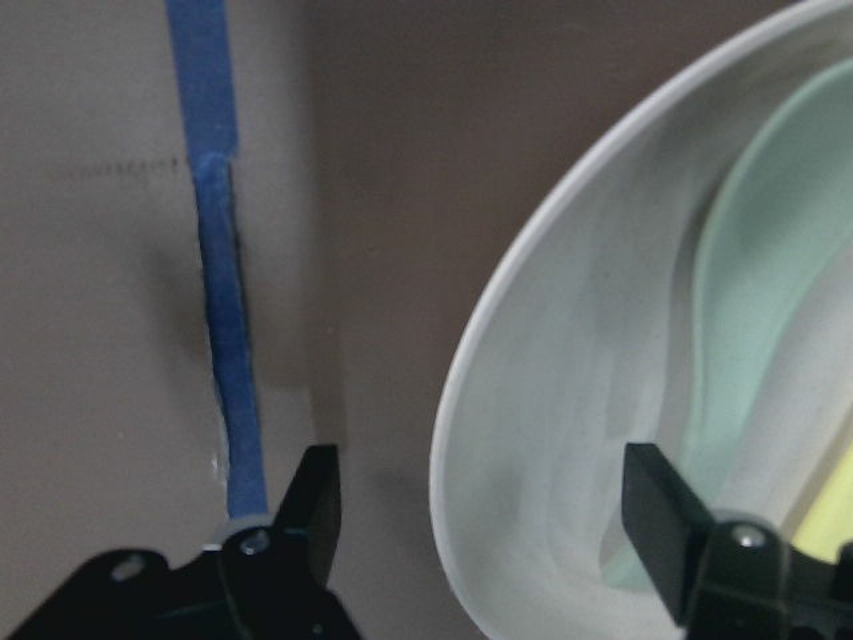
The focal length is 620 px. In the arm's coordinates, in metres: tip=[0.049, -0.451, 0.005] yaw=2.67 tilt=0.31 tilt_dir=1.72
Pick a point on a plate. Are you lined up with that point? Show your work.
Plate: pixel (560, 440)
Going straight down, the gripper lands at: (476, 453)
Offset right in the image ≈ 0.024 m
Offset up in the image ≈ 0.000 m
Image right, in the arm's axes = (cos(yaw), sin(yaw)) = (cos(2.67), sin(2.67)) = (-0.891, 0.454)
Image up, in the arm's axes = (-sin(yaw), cos(yaw)) = (-0.454, -0.891)
Move = offset right × image right + offset up × image up = 0.024 × (-0.891, 0.454) + 0.000 × (-0.454, -0.891) = (-0.021, 0.011) m
Target = tip + move = (0.049, -0.451) + (-0.021, 0.011) = (0.028, -0.440) m
Distance to move = √((-0.021)² + 0.011²) = 0.024 m
Lined up (within 0.02 m)? 0.024 ≥ 0.02, so no
